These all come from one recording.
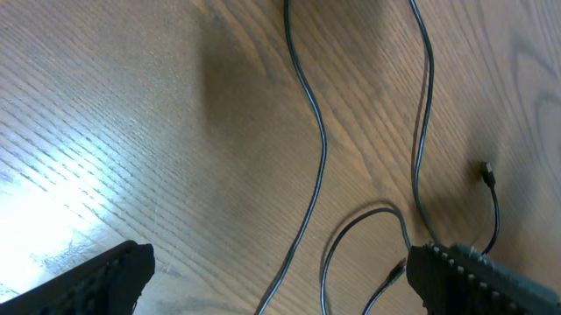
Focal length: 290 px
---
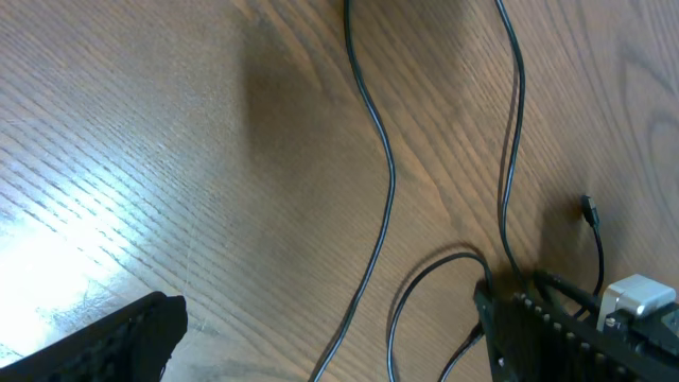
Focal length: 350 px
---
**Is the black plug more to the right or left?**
right

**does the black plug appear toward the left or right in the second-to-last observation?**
right

